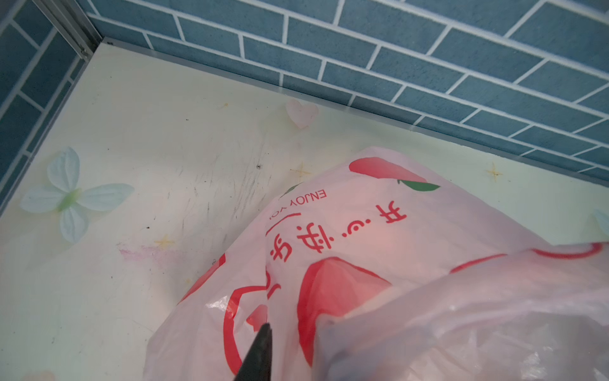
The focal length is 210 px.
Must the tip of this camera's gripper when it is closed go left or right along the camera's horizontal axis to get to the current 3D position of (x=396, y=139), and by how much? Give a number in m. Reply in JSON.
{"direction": "right", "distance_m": 0.167}

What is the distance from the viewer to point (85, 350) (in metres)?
0.230

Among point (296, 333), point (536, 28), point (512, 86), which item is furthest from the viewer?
point (512, 86)

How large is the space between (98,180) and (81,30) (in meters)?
0.235

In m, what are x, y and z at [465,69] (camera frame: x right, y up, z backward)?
(0.223, 0.170, -0.281)

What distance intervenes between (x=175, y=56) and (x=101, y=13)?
10.1cm

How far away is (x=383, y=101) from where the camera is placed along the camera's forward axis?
0.356 meters

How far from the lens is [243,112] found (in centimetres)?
33.0

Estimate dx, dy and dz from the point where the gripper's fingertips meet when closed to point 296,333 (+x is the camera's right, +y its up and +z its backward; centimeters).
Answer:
(0.1, -0.9, -1.5)

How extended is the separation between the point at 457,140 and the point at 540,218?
7.03 inches

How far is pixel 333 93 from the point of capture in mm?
363

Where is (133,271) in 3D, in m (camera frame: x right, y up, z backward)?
(-0.196, -0.071, -0.255)

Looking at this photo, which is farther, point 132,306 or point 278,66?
point 278,66

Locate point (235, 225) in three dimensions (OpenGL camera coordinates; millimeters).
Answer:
(-82, -23, -285)

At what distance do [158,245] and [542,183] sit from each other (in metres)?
0.627

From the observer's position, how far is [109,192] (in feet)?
0.901

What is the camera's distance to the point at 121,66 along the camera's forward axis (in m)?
0.321

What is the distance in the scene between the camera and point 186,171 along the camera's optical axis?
0.966 feet

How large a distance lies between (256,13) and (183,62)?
14.9 cm

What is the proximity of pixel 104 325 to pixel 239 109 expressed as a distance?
30.7cm

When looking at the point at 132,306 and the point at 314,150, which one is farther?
the point at 314,150

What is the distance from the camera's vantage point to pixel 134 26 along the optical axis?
0.328m

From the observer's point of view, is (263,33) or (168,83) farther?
(168,83)

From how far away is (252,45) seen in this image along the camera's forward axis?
314 mm

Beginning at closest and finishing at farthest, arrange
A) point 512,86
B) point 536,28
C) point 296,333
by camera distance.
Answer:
point 296,333 → point 536,28 → point 512,86

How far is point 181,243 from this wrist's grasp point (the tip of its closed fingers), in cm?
22.9

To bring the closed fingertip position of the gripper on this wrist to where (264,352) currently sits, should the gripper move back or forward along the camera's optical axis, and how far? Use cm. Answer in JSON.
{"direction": "back", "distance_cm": 1.9}
